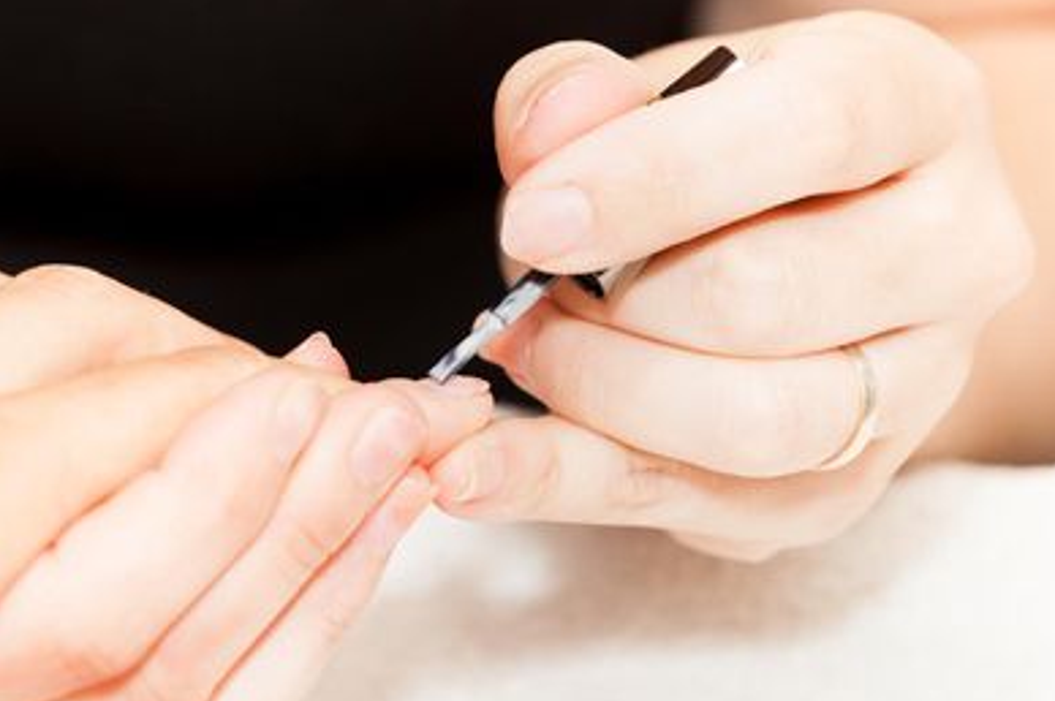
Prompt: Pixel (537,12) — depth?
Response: 18.6in

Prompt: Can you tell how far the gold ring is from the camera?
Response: 15.4in

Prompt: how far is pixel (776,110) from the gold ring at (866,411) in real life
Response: 2.1in

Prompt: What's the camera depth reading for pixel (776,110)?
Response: 14.4in

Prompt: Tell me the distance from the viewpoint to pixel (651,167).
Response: 14.3in

